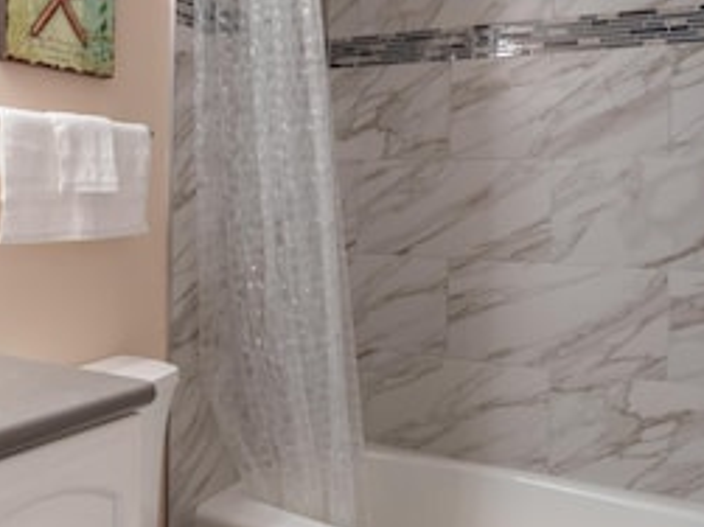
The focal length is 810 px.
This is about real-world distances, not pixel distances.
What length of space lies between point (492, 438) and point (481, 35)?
4.24ft

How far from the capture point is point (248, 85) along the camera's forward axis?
2.09 meters

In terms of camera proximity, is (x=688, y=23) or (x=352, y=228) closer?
(x=688, y=23)

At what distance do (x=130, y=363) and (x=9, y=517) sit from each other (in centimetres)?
93

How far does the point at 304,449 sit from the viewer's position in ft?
7.03

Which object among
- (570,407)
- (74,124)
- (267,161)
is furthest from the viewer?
(570,407)

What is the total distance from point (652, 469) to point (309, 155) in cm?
137

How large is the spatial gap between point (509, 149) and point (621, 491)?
1.04m

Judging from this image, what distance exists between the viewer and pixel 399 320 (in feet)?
9.31

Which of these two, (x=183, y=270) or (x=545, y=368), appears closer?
(x=183, y=270)

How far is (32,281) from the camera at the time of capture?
1695 mm

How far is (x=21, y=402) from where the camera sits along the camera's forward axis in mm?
1025

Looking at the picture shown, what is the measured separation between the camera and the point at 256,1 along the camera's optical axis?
205 centimetres

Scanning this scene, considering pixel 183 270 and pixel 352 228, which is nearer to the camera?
pixel 183 270

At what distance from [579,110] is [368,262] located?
847 mm

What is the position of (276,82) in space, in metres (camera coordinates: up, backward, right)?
(0.47, -2.07, -0.20)

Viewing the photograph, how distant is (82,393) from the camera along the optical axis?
1076 mm

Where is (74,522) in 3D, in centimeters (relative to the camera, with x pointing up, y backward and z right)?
(-34, -105, -37)

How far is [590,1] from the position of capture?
98.8 inches

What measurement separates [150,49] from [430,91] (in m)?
1.08

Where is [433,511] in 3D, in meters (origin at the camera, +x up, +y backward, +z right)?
(-0.75, -2.62, 0.23)

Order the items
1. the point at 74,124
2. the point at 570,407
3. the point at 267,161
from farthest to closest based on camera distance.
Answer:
1. the point at 570,407
2. the point at 267,161
3. the point at 74,124

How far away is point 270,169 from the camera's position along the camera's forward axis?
2076mm
